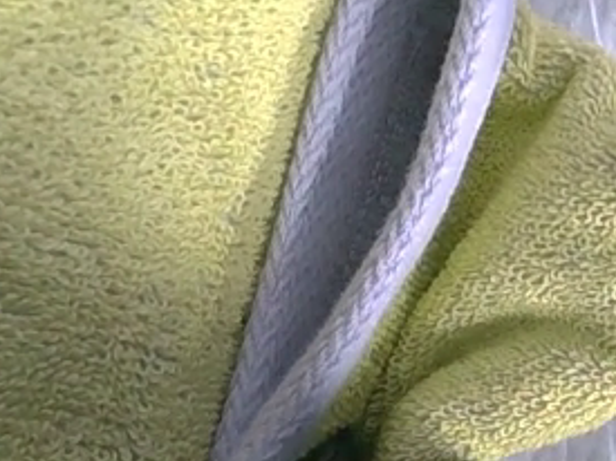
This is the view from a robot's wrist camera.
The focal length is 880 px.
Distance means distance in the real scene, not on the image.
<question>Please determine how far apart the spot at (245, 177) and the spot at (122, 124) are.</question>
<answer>2.0 cm</answer>
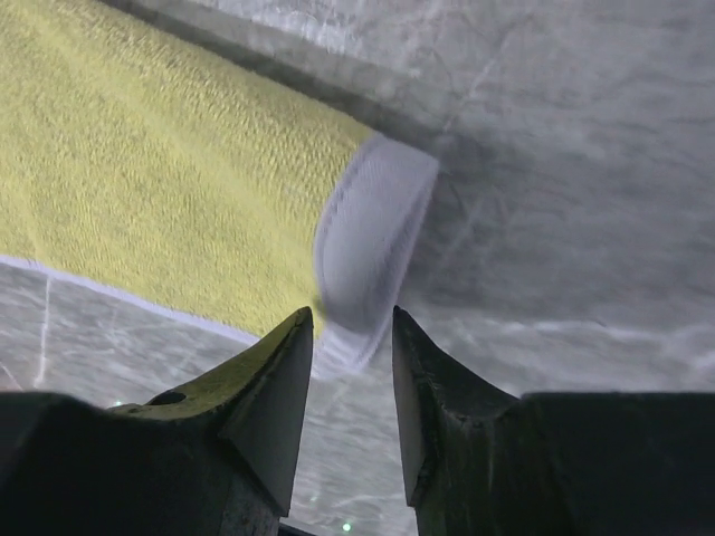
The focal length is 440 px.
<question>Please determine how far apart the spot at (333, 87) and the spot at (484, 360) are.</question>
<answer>11.5 cm</answer>
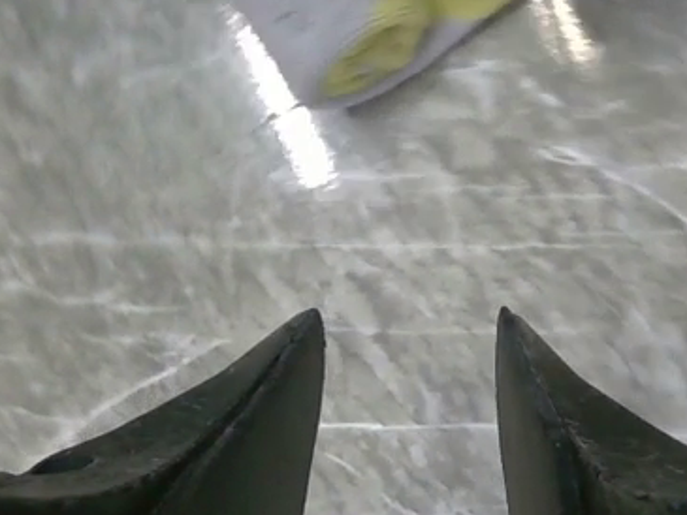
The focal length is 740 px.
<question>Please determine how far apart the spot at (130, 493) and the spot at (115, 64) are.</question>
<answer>29.1 cm</answer>
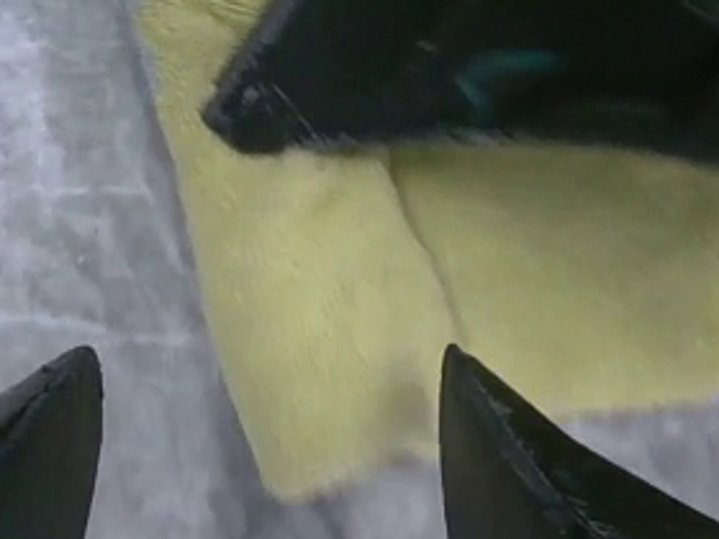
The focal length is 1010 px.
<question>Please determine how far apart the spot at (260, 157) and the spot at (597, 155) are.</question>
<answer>7.6 cm</answer>
